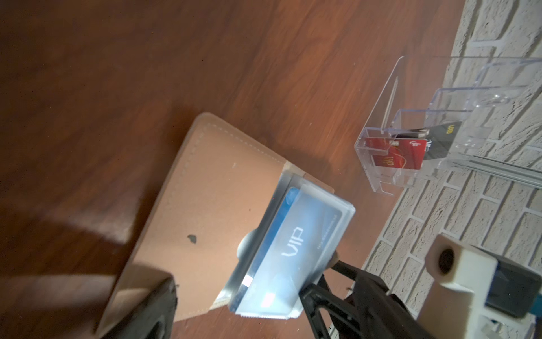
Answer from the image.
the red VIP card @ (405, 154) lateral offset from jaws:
6.4 in to the right
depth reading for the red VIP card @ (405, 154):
8.6 in
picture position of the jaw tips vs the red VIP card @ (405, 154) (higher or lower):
lower
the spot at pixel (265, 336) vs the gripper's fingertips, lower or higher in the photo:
lower
